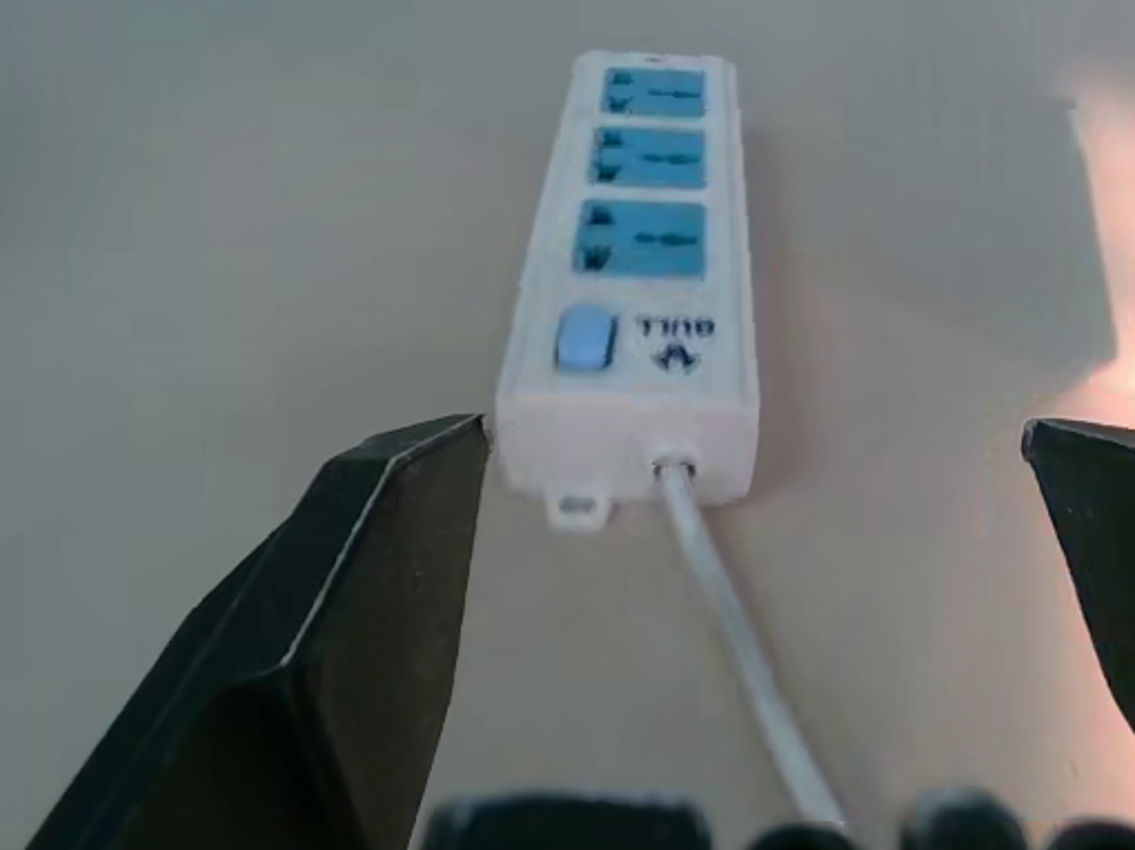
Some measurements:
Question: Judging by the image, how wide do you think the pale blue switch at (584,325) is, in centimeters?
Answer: Roughly 1.1 cm.

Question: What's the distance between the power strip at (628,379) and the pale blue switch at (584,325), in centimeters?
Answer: It's about 1.7 cm.

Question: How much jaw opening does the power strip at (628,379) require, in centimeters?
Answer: Something like 5.1 cm.

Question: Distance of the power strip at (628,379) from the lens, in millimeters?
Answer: Somewhere near 176 mm.

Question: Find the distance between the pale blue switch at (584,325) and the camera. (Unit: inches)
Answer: The camera is 7.2 in from the pale blue switch at (584,325).

